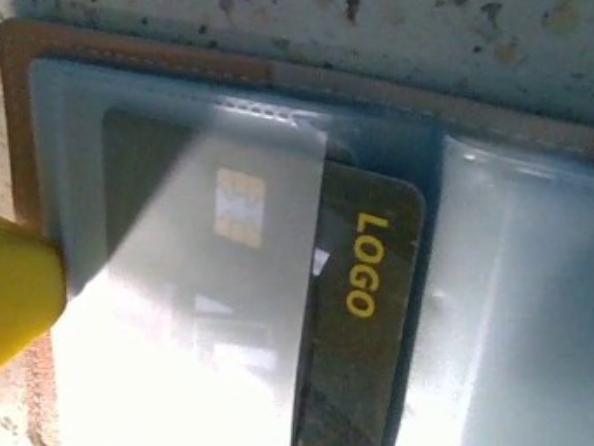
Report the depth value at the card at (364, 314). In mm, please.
97 millimeters
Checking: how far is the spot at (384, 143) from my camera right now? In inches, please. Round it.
3 inches
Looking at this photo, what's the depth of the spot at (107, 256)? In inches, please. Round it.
5 inches
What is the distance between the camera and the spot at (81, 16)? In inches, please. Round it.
5 inches
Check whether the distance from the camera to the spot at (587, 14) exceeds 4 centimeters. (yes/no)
yes
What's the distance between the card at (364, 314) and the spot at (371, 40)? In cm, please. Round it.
4 centimeters
